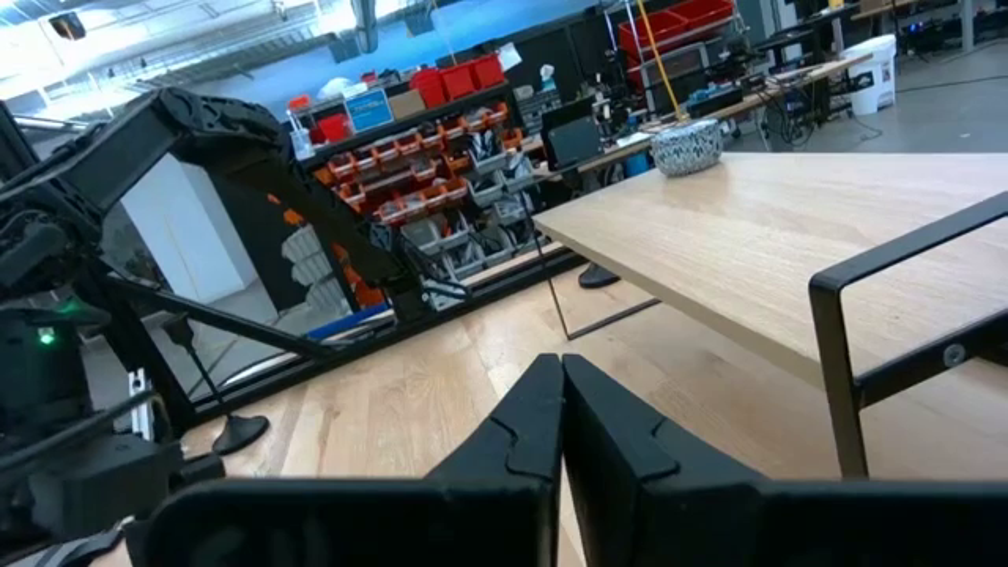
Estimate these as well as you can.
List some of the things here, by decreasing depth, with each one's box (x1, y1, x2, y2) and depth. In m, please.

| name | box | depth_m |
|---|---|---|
| orange storage bin | [501, 129, 523, 150] | 2.539 |
| red plastic bin | [318, 113, 351, 143] | 2.470 |
| black computer monitor | [542, 98, 603, 170] | 2.462 |
| orange storage bin | [395, 134, 422, 156] | 2.450 |
| red plastic bin | [472, 54, 506, 90] | 2.447 |
| red plastic bin | [441, 61, 477, 101] | 2.422 |
| cardboard box | [389, 90, 425, 120] | 2.404 |
| red plastic bin | [410, 68, 449, 109] | 2.399 |
| blue sign | [345, 88, 394, 132] | 2.372 |
| gray speckled bowl | [652, 120, 723, 176] | 0.447 |

